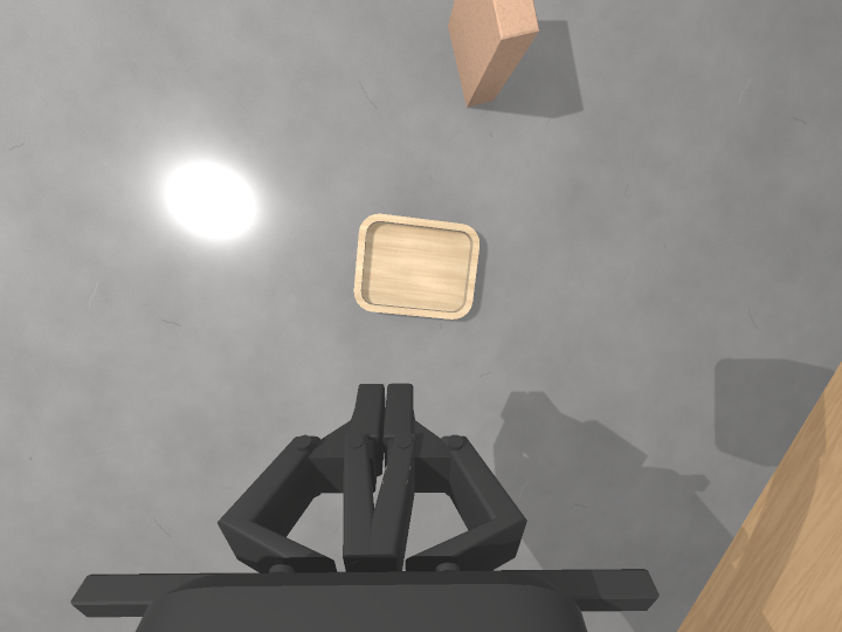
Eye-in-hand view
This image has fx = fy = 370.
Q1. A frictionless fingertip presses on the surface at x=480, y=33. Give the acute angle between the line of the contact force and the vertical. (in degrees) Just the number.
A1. 90

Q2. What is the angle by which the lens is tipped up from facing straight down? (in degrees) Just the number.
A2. 9

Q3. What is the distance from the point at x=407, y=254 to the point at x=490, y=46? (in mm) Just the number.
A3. 123

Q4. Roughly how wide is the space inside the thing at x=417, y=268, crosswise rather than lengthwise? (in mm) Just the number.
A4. 55

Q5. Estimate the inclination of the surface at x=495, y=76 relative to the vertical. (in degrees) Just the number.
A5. 0

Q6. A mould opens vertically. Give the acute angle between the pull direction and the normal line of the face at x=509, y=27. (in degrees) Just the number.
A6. 0

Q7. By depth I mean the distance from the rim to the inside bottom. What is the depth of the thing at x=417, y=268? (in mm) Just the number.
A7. 8

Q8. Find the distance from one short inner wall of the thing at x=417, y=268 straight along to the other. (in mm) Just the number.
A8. 71

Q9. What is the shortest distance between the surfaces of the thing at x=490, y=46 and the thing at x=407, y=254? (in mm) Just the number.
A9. 77

